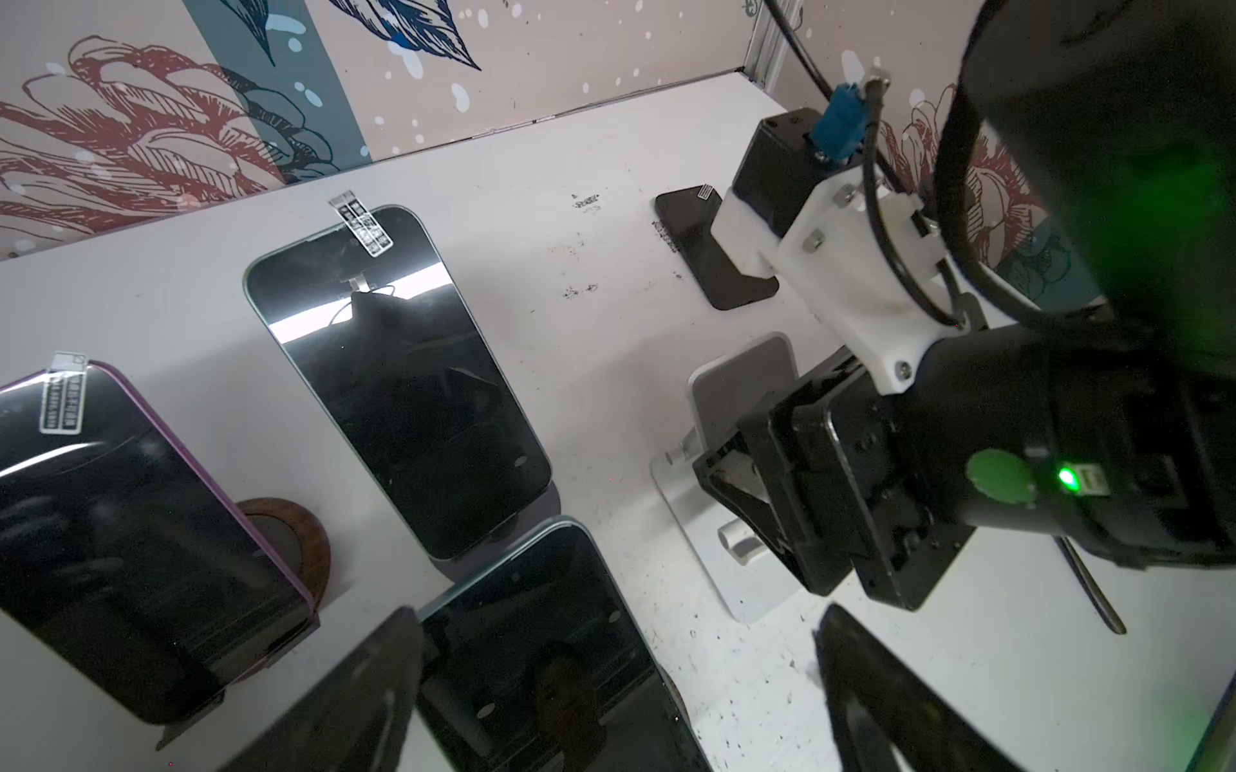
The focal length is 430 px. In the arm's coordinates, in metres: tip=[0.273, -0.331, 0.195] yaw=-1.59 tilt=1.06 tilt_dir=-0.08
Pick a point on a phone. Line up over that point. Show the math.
Phone: at (548, 653)
Going straight down, the gripper lands at: (594, 647)
Error right in the image: about -0.016 m
Error up in the image: about -0.002 m
Image right, in the arm's axes = (cos(yaw), sin(yaw)) = (cos(-1.59), sin(-1.59)) = (-0.019, -1.000)
Image up, in the arm's axes = (-sin(yaw), cos(yaw)) = (1.000, -0.019)
Move = error right * image right + error up * image up = -0.016 * (-0.019, -1.000) + (-0.002) * (1.000, -0.019) = (-0.002, 0.016) m
New position = tip + move = (0.273, -0.331) + (-0.002, 0.016) = (0.271, -0.315) m
Distance to move = sqrt((-0.002)^2 + 0.016^2) = 0.016 m
Lined up before the move (within 0.02 m)? 0.016 < 0.02, so yes
